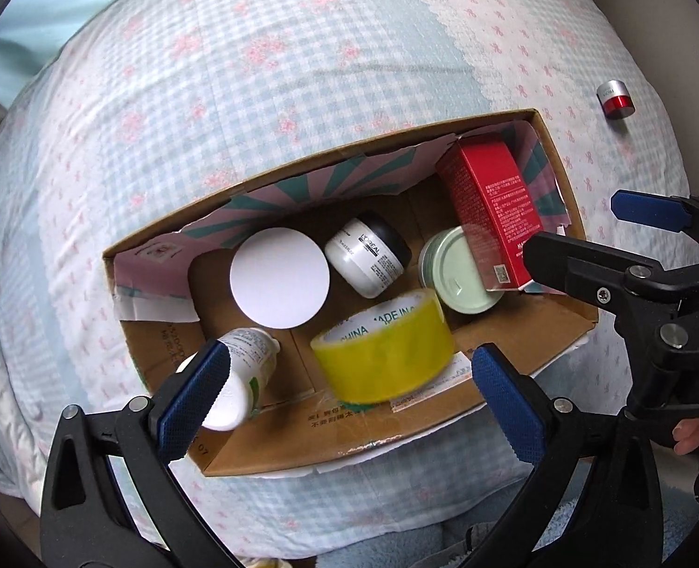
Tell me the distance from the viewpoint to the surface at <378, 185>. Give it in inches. 8.1 in
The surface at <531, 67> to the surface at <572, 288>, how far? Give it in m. 0.336 m
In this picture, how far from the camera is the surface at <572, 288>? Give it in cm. 7.1 cm
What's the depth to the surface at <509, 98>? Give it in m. 0.227 m
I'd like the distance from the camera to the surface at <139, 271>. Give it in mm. 170 mm
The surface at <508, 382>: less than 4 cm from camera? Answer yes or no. No
